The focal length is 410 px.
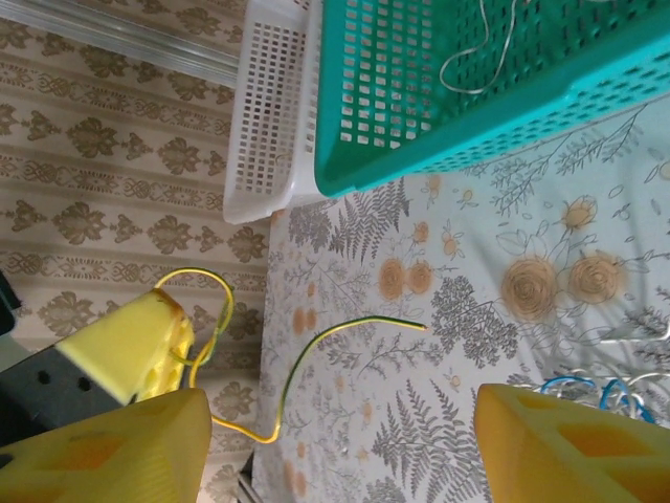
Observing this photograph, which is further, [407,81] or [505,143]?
[407,81]

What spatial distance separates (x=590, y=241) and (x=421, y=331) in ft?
0.506

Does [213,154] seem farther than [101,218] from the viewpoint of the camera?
Yes

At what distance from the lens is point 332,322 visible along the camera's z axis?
0.480 meters

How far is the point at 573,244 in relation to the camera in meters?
0.237

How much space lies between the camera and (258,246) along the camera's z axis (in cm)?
77.6

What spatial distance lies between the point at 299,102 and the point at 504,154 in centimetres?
17.5

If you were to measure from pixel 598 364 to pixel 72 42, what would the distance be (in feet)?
2.705

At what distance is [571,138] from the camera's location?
245 mm

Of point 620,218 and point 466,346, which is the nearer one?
point 620,218

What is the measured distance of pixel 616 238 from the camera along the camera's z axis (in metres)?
0.216

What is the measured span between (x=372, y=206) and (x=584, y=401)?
267mm

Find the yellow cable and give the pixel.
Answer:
[312, 342]

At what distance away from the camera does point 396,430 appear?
35.7 cm

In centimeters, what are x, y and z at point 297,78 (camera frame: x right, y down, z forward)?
(-6.0, -25.8, 60.7)

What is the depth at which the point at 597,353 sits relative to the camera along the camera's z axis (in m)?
0.218

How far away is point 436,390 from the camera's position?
32.0 centimetres

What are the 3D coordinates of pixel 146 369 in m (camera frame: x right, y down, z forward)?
(-0.073, 0.045, 0.153)
